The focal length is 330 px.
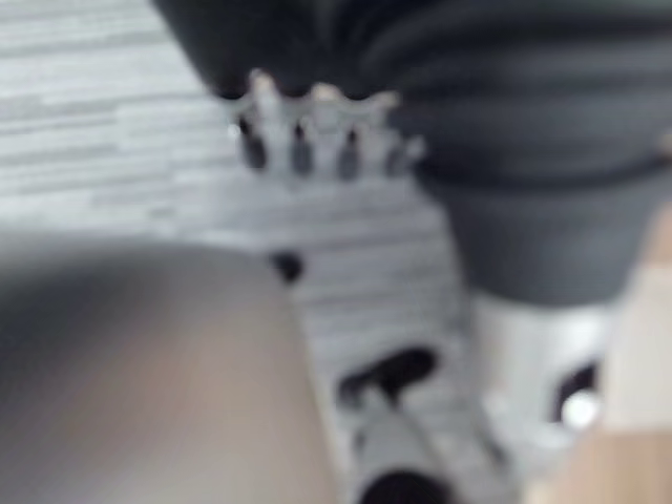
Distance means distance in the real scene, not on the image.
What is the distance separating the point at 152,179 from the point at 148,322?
0.520m

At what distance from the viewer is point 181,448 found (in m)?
0.072

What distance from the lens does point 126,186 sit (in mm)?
503

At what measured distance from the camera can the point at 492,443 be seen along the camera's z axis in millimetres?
185

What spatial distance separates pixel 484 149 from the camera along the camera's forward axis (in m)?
0.096

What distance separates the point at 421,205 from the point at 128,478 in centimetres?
54.1

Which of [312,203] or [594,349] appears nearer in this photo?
[594,349]

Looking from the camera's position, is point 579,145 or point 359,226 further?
point 359,226

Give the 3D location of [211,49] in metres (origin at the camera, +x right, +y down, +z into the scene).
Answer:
(-0.036, -0.060, 0.090)

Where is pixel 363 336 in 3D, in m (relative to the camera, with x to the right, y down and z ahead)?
(0.034, 0.108, 0.540)

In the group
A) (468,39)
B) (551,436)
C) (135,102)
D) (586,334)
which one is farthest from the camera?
(135,102)

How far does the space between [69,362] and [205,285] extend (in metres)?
0.038

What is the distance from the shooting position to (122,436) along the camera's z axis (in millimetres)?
65

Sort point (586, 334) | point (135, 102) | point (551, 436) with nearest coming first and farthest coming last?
point (586, 334) < point (551, 436) < point (135, 102)

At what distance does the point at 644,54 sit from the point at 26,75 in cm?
73.8

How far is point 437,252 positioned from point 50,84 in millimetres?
658

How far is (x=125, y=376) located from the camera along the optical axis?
0.226ft

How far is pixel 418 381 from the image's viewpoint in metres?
0.542

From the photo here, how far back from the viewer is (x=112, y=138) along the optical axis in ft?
1.655

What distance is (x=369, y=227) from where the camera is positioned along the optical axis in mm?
544

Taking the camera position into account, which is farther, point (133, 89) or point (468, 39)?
point (133, 89)

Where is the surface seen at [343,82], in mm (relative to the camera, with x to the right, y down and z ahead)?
(0, -65, 114)
